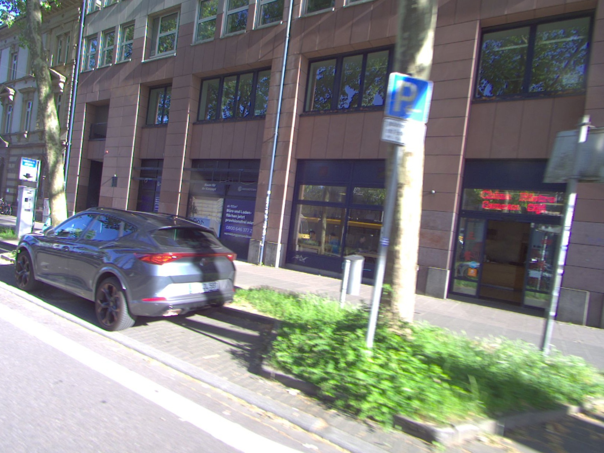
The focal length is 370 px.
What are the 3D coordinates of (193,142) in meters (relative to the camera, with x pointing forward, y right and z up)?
(16.42, -4.81, 3.58)

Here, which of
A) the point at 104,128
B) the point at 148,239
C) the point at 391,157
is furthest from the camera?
the point at 104,128

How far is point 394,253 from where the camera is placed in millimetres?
4317

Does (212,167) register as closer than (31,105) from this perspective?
Yes

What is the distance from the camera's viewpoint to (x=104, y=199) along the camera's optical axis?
19.1 meters

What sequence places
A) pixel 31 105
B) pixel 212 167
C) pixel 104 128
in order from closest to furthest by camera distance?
1. pixel 212 167
2. pixel 104 128
3. pixel 31 105

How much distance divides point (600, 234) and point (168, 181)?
15.1 meters

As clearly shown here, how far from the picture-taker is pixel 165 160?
54.8 ft

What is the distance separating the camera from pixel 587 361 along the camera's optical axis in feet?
18.7

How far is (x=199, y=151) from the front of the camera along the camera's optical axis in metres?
16.1

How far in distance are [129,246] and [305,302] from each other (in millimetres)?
3291

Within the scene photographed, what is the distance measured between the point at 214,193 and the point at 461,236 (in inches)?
390

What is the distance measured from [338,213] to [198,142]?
7.13 m

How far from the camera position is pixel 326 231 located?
1719 centimetres

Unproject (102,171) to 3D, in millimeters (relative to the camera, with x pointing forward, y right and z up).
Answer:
(21940, -12020, 3184)

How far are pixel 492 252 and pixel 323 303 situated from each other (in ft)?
52.5

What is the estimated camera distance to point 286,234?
1354 centimetres

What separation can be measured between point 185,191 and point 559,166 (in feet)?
46.2

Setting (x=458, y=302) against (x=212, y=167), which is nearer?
(x=458, y=302)

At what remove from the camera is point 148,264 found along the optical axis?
4.40 meters

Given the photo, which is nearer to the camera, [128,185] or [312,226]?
[312,226]

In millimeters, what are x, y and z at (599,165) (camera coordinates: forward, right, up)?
(4964, 3785, 746)

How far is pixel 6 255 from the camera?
8499 mm
